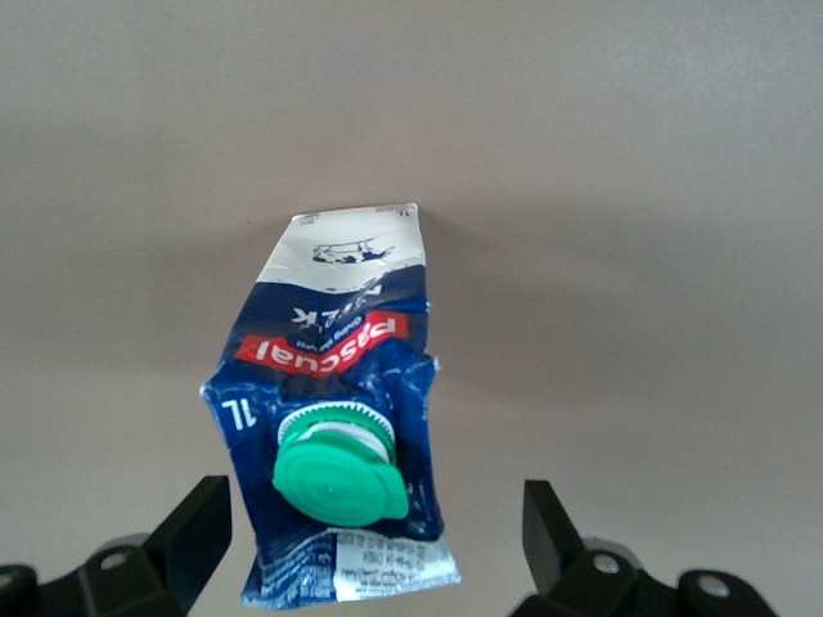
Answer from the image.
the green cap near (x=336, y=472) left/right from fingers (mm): left: 9
